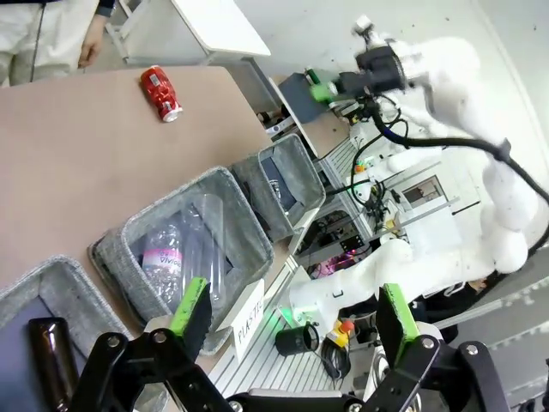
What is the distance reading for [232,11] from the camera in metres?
1.299

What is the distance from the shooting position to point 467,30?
2.326 meters

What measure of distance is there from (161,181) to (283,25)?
3202 millimetres

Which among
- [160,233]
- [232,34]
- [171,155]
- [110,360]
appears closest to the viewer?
[110,360]

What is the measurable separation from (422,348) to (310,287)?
0.885 m

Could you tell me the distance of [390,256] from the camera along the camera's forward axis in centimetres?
81.1

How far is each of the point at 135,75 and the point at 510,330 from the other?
3.351m

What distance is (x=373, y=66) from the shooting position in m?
0.485

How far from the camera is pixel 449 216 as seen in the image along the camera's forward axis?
1.720 meters

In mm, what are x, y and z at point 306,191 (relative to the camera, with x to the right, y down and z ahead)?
(100, -59, 969)

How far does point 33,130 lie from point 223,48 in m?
0.834

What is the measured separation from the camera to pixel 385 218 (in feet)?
6.854

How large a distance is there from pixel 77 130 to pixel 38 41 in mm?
292

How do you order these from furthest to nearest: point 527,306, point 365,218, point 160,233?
point 527,306, point 365,218, point 160,233

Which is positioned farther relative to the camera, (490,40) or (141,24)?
(490,40)

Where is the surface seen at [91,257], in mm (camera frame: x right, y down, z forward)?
(-269, 69, 399)

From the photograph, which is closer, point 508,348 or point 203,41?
point 203,41

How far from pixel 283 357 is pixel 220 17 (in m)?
1.318

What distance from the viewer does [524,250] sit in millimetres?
583

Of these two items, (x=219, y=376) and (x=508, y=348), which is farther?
(x=508, y=348)

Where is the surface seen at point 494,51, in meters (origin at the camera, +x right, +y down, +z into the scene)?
(2.227, -1.607, 2.284)

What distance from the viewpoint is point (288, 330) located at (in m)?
0.864

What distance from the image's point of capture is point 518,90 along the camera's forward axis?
2.316 m
